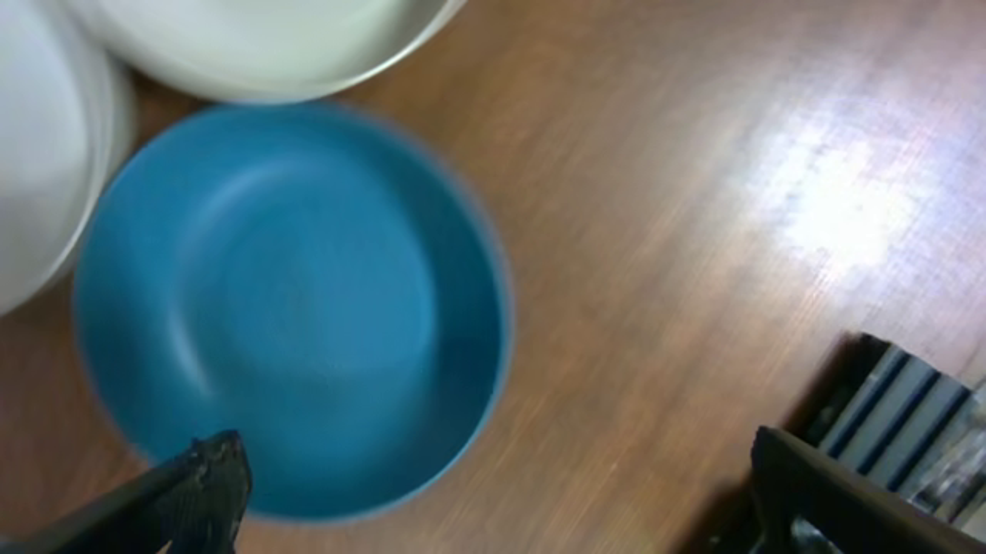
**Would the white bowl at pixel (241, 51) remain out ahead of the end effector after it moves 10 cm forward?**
Yep.

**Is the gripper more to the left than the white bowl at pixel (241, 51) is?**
Nope.

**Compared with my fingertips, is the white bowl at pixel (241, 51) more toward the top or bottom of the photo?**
Top.

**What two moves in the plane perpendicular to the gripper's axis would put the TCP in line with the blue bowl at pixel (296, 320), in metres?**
Left 0.108 m; down 0.068 m.

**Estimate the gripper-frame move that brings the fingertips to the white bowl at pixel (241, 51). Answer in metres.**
Left 0.130 m; up 0.070 m; forward 0.209 m.

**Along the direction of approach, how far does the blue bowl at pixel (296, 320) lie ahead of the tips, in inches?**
6.7 in.

